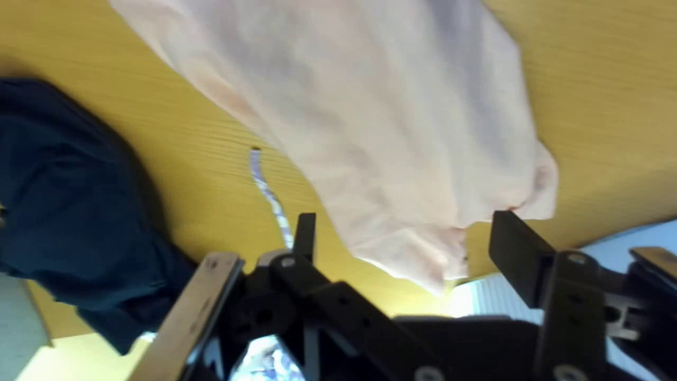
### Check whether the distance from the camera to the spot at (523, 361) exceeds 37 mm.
yes

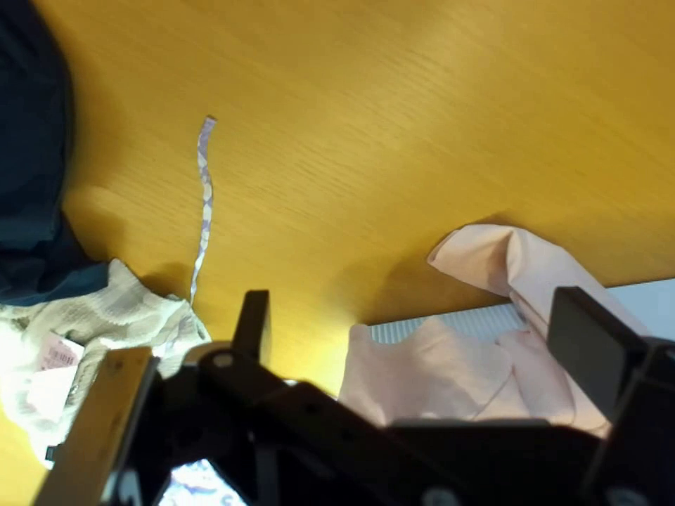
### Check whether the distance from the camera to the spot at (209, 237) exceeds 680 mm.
no

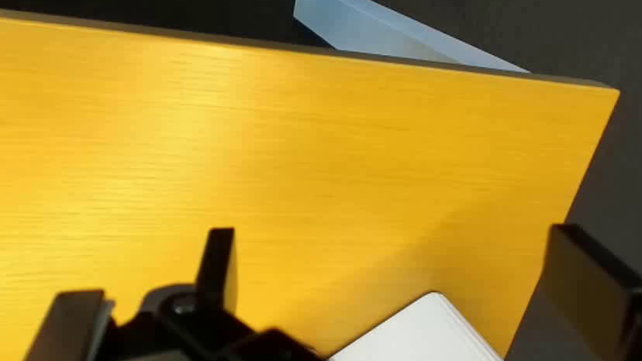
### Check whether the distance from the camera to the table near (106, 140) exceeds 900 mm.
no

